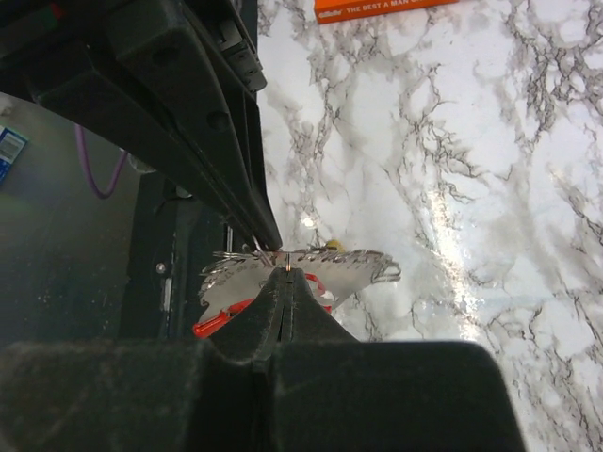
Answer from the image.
Question: Distance between the surface at (434,187) and the surface at (324,33) please
Answer in a sentence.
Answer: That's roughly 271 millimeters.

Question: Let me know the depth of the surface at (30,379). Answer in a sentence.
Answer: I'd say 32 millimeters.

Question: I'm trying to tell which is farther from the camera, the surface at (434,187) or the surface at (324,33). Answer in a sentence.
Answer: The surface at (324,33) lies farther out.

Question: What's the camera depth reading for the surface at (178,129)? Answer in a sentence.
Answer: It's about 135 millimeters away.

Question: Depth comparison between the surface at (136,62) and the surface at (510,75): which is farther? Tell me briefly.
Answer: the surface at (510,75)

